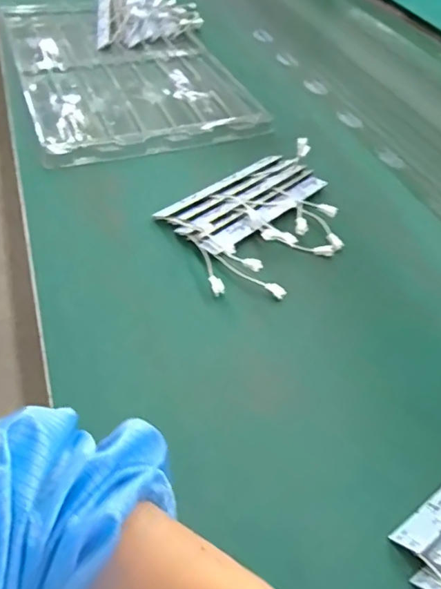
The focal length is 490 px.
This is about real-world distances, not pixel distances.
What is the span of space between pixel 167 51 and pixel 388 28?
49.9 cm

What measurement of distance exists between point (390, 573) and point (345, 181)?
430mm

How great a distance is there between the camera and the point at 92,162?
609mm

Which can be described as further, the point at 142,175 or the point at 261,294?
the point at 142,175

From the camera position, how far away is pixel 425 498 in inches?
14.54

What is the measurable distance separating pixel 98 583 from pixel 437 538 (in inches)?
8.71

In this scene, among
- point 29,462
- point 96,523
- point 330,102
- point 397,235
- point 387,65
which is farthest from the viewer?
point 387,65

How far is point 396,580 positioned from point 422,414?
140 millimetres

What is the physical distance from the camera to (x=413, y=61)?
36.83 inches

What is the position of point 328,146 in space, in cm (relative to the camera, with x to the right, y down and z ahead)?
(14.4, -20.0, 67.2)

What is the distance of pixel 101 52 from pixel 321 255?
0.563 m

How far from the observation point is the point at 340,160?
25.60 inches

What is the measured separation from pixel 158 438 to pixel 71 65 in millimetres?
680

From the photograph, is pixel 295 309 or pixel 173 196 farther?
pixel 173 196

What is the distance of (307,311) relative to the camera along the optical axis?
1.611 feet

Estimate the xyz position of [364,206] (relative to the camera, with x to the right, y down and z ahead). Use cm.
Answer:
(16.9, -10.4, 59.2)

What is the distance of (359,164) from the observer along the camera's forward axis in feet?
2.145

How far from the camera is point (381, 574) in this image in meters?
0.341

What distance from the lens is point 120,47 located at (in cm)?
83.9

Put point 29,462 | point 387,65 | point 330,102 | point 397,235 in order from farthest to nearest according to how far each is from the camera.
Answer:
point 387,65, point 330,102, point 397,235, point 29,462

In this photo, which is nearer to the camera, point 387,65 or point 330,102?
point 330,102

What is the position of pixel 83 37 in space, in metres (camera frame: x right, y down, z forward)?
(-0.244, -0.456, 0.856)

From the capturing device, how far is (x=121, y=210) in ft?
1.844
